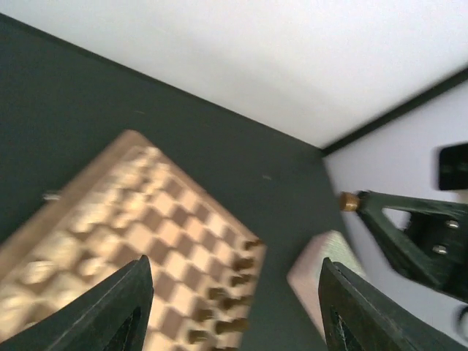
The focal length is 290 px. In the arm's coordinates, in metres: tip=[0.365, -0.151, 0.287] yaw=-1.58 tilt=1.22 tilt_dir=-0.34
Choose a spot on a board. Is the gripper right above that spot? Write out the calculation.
Board: pixel (132, 206)
Spot straight below the gripper: (41, 346)
Offset right in the image ≈ 0.041 m
Offset up in the image ≈ 0.153 m
Image right, in the arm's axes = (cos(yaw), sin(yaw)) = (cos(-1.58), sin(-1.58)) = (-0.009, -1.000)
Image up, in the arm's axes = (-sin(yaw), cos(yaw)) = (1.000, -0.009)
Move = offset right · image right + offset up · image up = 0.041 · (-0.009, -1.000) + 0.153 · (1.000, -0.009) = (0.153, -0.042) m
Target = tip + move = (0.365, -0.151) + (0.153, -0.042) = (0.518, -0.193) m
Distance to move = √(0.153² + (-0.042)²) = 0.159 m
Lined up (within 0.02 m)? 0.159 ≥ 0.02, so no
